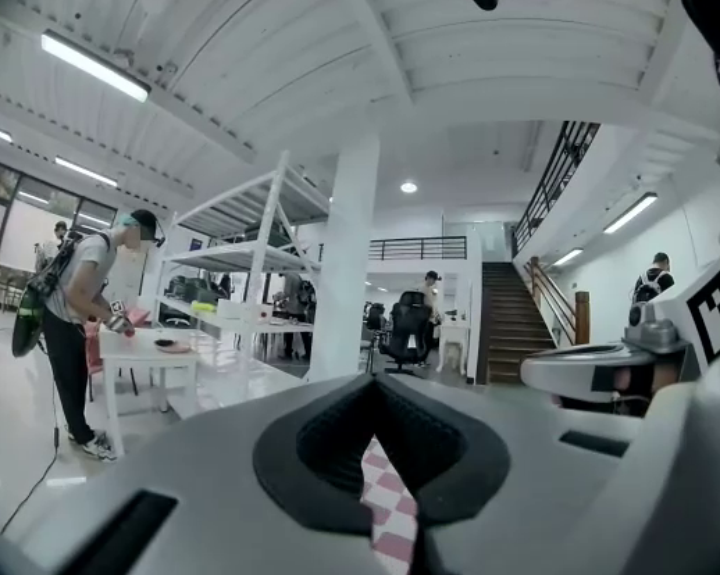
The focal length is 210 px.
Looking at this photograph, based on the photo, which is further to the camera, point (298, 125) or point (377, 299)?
point (377, 299)

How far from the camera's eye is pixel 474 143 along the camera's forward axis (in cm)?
405.8

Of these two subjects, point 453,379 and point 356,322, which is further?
point 453,379

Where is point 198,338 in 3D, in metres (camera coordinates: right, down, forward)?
(-1.777, 0.579, 1.980)

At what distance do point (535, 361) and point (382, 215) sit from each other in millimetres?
7396

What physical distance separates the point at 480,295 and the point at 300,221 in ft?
7.951

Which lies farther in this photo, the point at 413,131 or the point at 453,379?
the point at 453,379

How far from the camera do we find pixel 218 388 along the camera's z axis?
1060 mm

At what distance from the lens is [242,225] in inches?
72.28

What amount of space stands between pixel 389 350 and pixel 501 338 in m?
2.083

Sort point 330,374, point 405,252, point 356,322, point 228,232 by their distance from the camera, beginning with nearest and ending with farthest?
point 330,374
point 356,322
point 228,232
point 405,252

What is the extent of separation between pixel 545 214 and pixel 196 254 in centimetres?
554.5

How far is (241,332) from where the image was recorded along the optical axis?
939 millimetres

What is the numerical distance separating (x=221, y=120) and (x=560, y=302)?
17.691ft

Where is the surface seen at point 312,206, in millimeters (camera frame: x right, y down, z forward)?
(-348, -581, 1419)

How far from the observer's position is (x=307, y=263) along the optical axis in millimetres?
1284

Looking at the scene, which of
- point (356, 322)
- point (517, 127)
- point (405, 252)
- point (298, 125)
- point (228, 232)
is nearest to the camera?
point (356, 322)

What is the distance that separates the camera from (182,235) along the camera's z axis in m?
4.281

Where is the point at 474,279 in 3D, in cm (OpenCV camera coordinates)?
(165.6, -9.6, 278.5)

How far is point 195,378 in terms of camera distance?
109.9 cm

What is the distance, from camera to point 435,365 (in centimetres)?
331.0

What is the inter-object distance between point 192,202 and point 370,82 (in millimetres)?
3712

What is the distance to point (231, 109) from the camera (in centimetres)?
148.0
